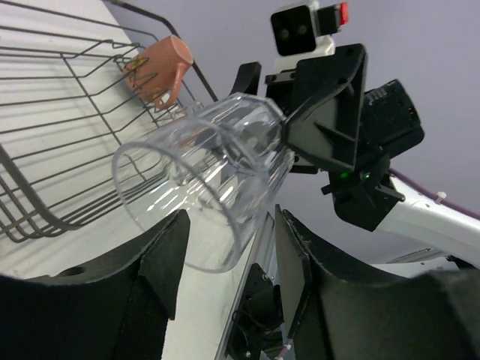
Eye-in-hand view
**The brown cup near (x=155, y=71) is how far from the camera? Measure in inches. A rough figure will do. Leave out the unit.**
19

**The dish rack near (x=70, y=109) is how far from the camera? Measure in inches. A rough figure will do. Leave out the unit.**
16

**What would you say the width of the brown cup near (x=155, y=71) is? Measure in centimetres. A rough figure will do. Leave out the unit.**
12

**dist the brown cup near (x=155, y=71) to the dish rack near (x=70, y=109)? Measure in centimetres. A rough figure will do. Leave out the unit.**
14

